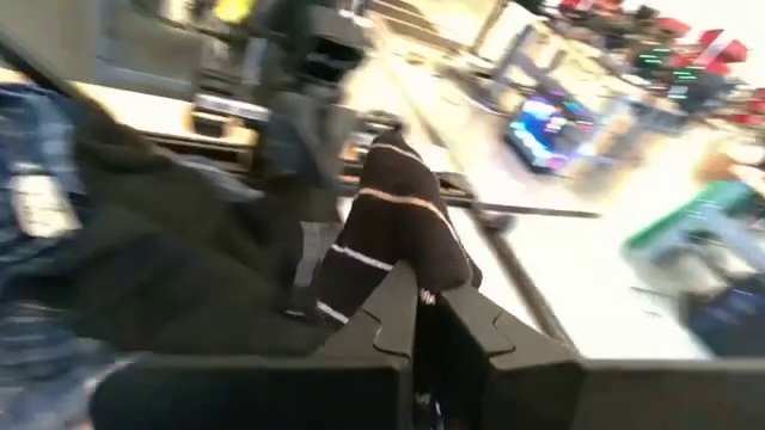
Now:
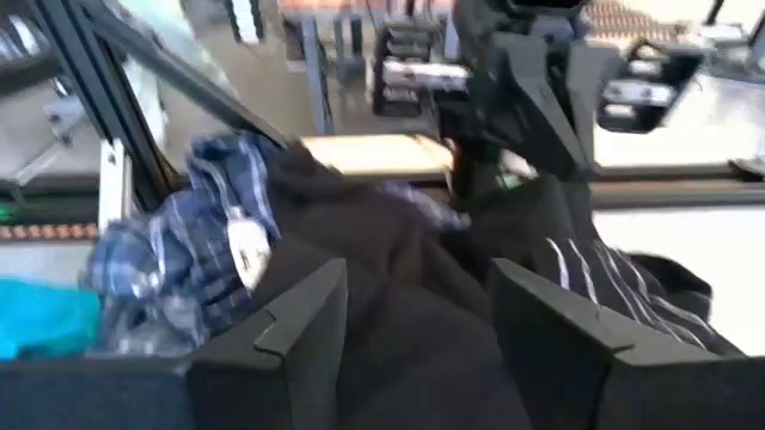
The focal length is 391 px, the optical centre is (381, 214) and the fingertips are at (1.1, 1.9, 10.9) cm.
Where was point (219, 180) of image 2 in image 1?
[4, 130]
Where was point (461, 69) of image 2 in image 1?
[261, 107]
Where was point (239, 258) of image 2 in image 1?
[22, 211]
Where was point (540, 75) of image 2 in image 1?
[310, 120]
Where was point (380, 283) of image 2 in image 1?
[187, 247]
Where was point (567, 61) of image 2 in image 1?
[326, 115]
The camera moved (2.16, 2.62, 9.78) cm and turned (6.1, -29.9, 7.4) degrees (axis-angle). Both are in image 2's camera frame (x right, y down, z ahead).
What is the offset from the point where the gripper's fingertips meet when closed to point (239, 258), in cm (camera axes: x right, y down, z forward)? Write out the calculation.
Match in image 1: (22, 211)
Lens distortion: small
Corrected for the turn = (22, 211) rotated by (-6.1, 29.9, -7.4) degrees = (296, 273)
Shift in x = 296 − 239 = 57 px
Pixels from centre = 296 − 381 = -85 px
Depth = (focal length × move right − pixels from centre × move ahead) / shift = (391 × 2.16 − (-85) × 9.78) / 57 = (844.56 − (-831.3)) / 57 = 1675.86 / 57 = 29.4 cm
Right of the camera = (x − centre x) × depth / focal length = (239 − 381) × 29.4 / 391 = -10.7 cm
Down from the camera = (y − centre y) × depth / focal length = (258 − 214) × 29.4 / 391 = 3.3 cm
From the fingertips = (right, down, depth) − fingertips = (-10.7, 3.3, 29.4) − (1.1, 1.9, 10.9) = (-11.8, 1.4, 18.5) cm
Between the fingers? no
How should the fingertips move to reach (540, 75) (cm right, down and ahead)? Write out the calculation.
Match in image 1: (310, 120)
Lens distortion: small
Corrected for the turn = (310, 120) rotated by (-6.1, 29.9, -7.4) degrees = (510, 158)
Shift in y = 158 − 75 = 83 px
Pixels from centre = 158 − 214 = -56 px
Depth = (focal length × move down − pixels from centre × move ahead) / shift = (391 × 2.62 − (-56) × 9.78) / 83 = (1024.42 − (-547.68)) / 83 = 1572.1 / 83 = 18.9 cm
Right of the camera = (x − centre x) × depth / focal length = (540 − 381) × 18.9 / 391 = 7.7 cm
Down from the camera = (y − centre y) × depth / focal length = (75 − 214) × 18.9 / 391 = -6.7 cm
From the fingertips = (right, down, depth) − fingertips = (7.7, -6.7, 18.9) − (1.1, 1.9, 10.9) = (6.6, -8.6, 8.0) cm
Between the fingers? no
